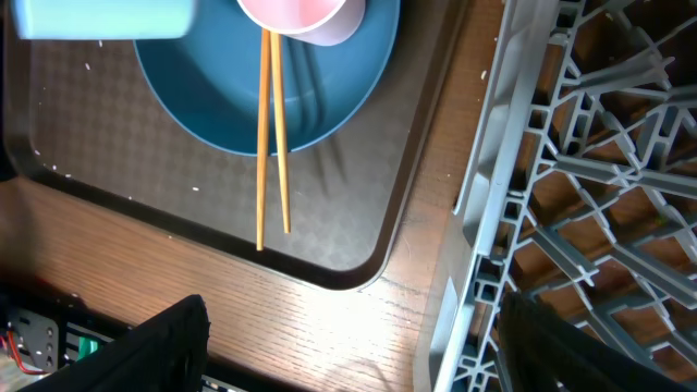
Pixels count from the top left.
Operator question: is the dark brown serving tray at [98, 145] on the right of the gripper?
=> no
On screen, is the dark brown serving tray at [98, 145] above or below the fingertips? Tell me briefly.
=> The dark brown serving tray at [98, 145] appears above the fingertips in the picture.
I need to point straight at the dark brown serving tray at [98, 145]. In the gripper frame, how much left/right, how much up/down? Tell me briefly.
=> You'd move 247 millimeters left and 29 millimeters down.
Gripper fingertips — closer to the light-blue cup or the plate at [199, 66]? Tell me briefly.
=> The light-blue cup is nearest.
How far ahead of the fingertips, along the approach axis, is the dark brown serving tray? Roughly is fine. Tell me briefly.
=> 263 millimeters in the pointing direction.
